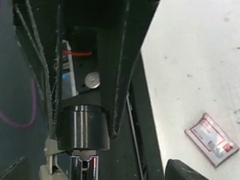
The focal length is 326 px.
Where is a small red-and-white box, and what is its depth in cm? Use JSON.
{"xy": [210, 139], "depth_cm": 43.9}
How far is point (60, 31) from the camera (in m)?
0.16
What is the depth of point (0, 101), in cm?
61.3
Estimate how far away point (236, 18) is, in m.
0.49
